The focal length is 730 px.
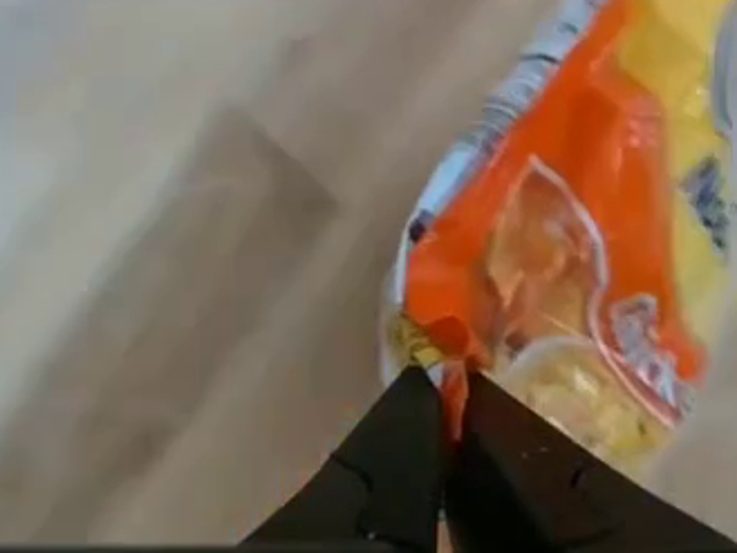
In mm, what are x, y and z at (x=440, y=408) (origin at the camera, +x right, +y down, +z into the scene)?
(9, 16, 89)

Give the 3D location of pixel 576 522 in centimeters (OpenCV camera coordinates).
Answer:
(1.8, 2.1, 6.2)

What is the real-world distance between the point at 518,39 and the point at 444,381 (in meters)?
0.150

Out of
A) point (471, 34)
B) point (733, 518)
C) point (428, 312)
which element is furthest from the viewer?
point (733, 518)

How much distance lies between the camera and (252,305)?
0.178 meters

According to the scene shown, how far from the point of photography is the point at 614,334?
0.143m

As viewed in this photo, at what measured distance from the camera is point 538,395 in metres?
0.132

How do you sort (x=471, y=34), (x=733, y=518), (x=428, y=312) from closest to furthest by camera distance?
(x=428, y=312)
(x=471, y=34)
(x=733, y=518)

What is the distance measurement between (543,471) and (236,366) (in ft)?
0.378

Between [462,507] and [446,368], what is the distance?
0.076ft

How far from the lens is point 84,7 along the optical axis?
166 millimetres

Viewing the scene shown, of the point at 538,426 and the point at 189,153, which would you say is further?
the point at 189,153

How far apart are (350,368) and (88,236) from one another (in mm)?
71

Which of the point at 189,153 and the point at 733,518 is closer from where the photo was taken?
the point at 189,153

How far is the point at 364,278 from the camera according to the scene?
19.1 cm

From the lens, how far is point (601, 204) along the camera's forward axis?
141 millimetres

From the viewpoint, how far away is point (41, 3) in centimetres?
16.3

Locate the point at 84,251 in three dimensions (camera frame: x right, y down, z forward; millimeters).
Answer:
(-64, -6, 163)

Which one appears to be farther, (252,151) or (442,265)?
(252,151)

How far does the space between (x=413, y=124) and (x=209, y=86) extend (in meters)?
0.056

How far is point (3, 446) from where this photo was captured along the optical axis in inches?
6.07

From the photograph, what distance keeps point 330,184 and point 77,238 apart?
6.3 cm

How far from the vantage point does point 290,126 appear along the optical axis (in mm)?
186
